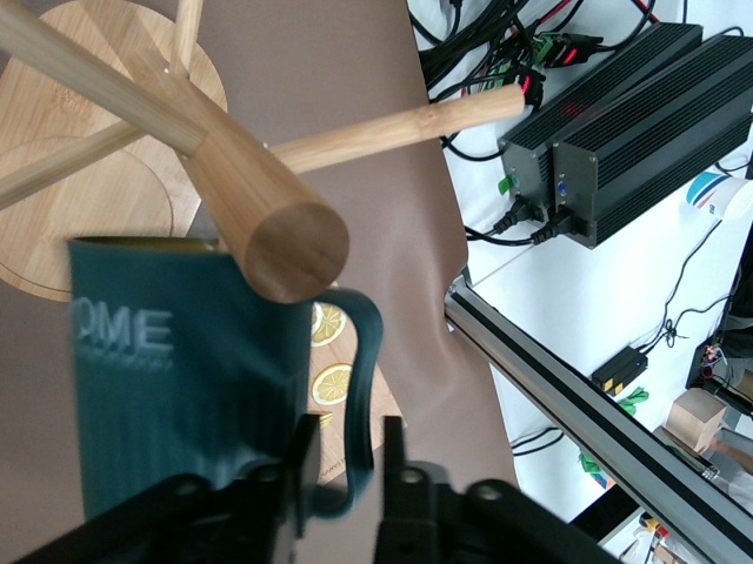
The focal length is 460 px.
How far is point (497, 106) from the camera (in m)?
0.137
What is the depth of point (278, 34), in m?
0.336
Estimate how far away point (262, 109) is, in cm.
35.8
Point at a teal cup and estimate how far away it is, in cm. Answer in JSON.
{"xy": [192, 364], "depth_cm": 11.6}
